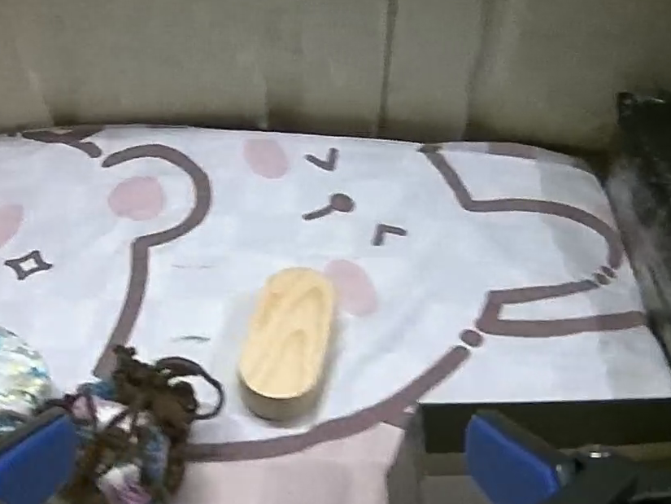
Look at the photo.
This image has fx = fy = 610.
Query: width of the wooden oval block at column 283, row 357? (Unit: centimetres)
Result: roughly 4 centimetres
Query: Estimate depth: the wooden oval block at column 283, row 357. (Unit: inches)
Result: It's 13 inches away.
